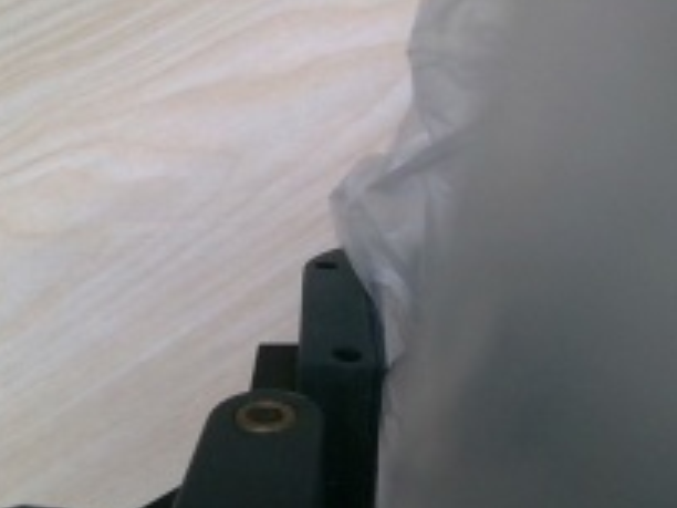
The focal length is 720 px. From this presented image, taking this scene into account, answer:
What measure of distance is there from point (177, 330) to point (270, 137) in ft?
0.180

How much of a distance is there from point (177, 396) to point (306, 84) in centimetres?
8.7

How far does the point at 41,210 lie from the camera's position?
0.181 meters

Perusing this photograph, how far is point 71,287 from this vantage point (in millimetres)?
174

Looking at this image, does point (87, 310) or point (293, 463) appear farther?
point (87, 310)

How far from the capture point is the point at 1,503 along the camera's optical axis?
0.515 feet

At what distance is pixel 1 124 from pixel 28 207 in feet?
0.083

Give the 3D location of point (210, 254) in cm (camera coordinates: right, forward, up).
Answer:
(-3.1, 17.7, 0.0)

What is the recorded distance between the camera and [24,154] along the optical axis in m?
0.187

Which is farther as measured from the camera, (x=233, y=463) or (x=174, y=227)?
(x=174, y=227)

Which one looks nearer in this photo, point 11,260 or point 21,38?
point 11,260

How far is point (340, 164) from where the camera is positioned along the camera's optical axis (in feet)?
0.608

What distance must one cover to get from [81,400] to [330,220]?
73 millimetres

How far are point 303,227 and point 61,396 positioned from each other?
7.0 centimetres

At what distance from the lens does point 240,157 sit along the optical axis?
0.611 ft

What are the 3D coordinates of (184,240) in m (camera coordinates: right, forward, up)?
(-0.038, 0.178, 0.003)

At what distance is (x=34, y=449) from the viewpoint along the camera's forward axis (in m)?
0.161

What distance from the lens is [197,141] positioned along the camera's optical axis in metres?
0.188

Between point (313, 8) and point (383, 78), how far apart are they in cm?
2.9

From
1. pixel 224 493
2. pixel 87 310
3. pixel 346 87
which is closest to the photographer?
pixel 224 493

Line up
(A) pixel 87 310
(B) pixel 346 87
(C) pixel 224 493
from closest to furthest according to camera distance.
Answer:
(C) pixel 224 493 < (A) pixel 87 310 < (B) pixel 346 87

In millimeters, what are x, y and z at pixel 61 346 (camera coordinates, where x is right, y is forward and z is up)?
(-66, 169, -22)

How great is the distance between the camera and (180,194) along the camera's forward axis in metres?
0.183
